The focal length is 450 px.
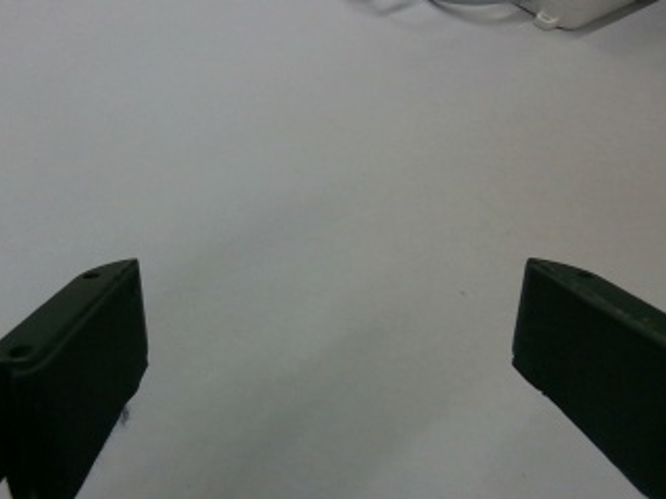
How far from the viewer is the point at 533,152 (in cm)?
24.2

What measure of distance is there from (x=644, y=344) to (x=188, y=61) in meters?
0.265

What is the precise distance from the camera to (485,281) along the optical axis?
0.192 m

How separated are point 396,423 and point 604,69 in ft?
0.873

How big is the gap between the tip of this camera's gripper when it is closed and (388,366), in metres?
0.066

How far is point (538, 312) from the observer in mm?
90

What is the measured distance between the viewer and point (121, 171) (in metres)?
0.206

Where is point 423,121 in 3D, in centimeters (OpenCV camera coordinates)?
(4.8, -6.9, 24.9)

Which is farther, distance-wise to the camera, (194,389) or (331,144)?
(331,144)

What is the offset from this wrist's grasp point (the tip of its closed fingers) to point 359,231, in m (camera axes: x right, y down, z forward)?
(0.010, -0.014, 0.087)

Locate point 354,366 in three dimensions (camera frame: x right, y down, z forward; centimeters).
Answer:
(0.7, 4.2, 16.4)

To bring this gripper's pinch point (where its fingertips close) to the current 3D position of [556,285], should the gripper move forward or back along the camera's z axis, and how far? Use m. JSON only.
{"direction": "back", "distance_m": 0.027}

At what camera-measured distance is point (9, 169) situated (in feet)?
0.659

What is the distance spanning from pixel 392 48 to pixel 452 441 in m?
0.234

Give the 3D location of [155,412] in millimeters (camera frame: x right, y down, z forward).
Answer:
(-60, 55, 146)

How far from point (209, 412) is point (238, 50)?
0.712 feet

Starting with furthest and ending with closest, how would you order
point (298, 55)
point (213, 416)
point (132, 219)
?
point (298, 55)
point (132, 219)
point (213, 416)

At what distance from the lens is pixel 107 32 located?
0.895ft

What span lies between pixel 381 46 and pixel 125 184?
0.182 meters

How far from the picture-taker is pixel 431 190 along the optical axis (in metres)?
0.219

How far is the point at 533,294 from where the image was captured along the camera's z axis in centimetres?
9.1

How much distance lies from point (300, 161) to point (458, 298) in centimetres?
9.9

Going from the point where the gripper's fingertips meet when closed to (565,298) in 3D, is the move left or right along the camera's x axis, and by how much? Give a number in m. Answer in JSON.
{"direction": "right", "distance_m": 0.041}

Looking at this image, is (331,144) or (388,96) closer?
(331,144)

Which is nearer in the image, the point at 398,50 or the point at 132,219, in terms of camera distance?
the point at 132,219

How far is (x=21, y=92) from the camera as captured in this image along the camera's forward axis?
0.764ft

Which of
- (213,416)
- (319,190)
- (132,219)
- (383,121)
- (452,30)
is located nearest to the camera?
(213,416)
